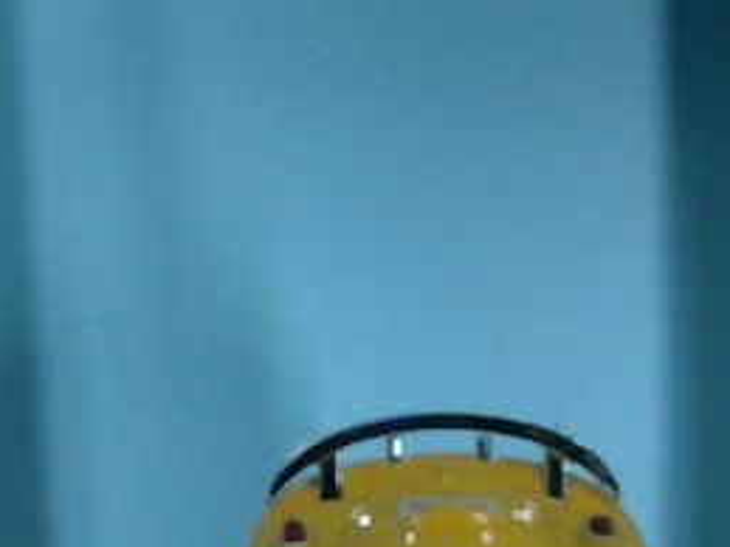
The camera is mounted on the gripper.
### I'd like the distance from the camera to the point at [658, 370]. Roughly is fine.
Estimated at 21cm.

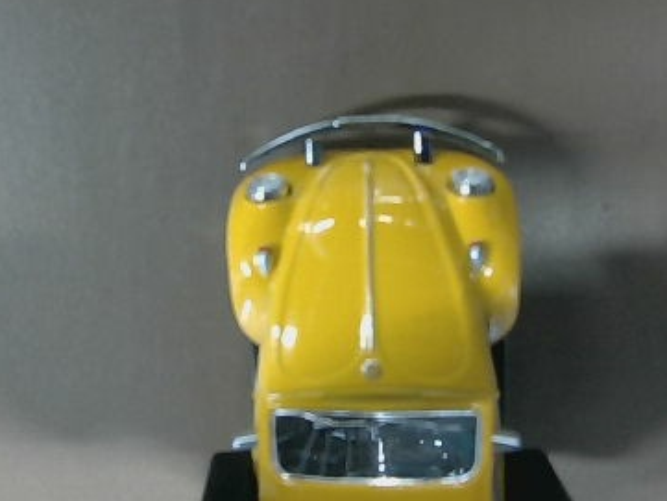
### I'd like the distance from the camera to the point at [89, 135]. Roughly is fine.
Estimated at 16cm.

